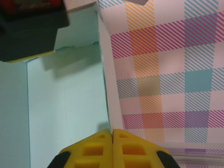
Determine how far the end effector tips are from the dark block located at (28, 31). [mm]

Something like 76 mm.

